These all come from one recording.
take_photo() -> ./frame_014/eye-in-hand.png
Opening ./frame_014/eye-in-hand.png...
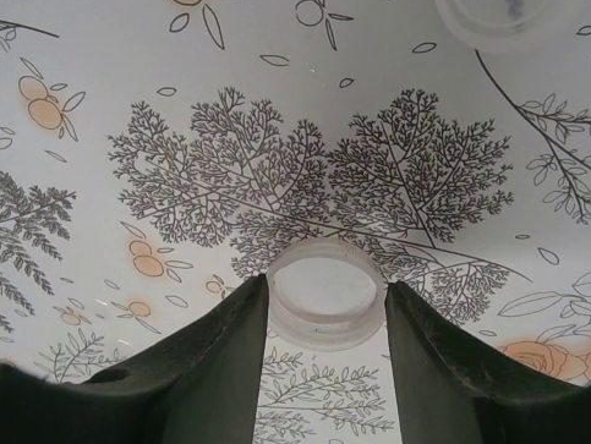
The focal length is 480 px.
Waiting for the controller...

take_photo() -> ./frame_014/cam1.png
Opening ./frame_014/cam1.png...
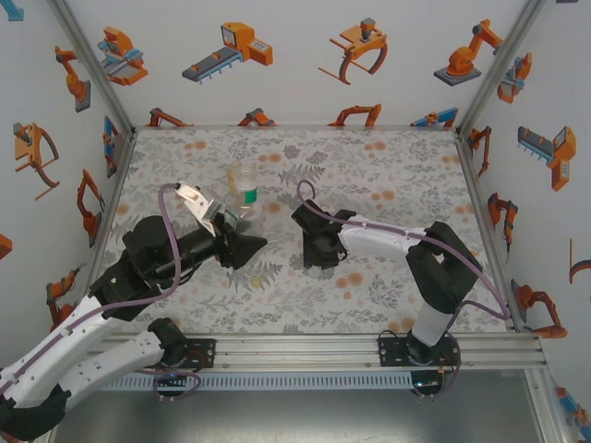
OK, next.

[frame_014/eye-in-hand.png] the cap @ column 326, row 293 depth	16.8 cm
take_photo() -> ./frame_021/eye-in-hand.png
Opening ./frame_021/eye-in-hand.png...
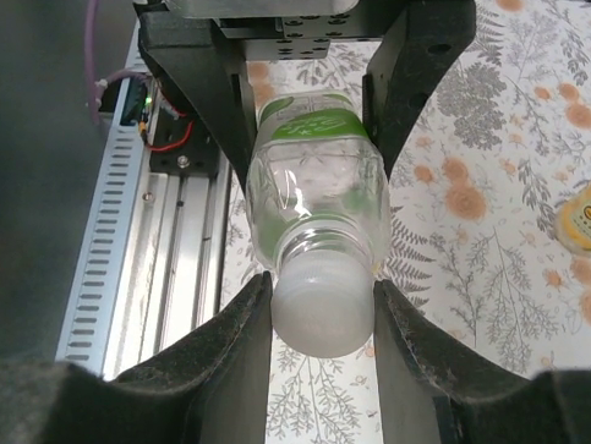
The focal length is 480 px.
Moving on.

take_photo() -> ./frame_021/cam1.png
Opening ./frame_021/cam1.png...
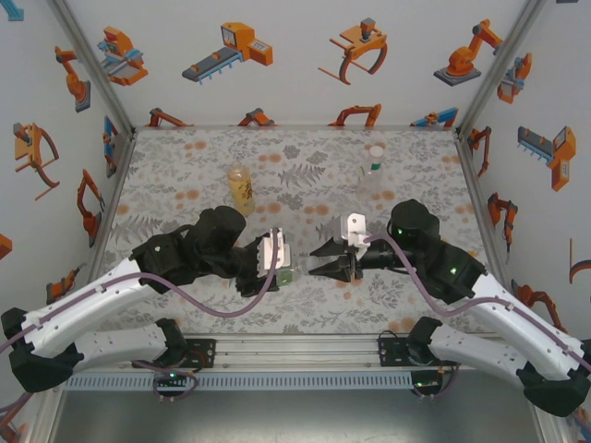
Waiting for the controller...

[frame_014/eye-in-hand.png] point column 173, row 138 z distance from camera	14.6 cm
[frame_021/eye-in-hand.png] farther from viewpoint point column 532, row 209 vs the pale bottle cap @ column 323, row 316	Point column 532, row 209
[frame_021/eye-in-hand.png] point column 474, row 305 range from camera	46.1 cm
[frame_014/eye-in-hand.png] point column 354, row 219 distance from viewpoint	14.9 cm
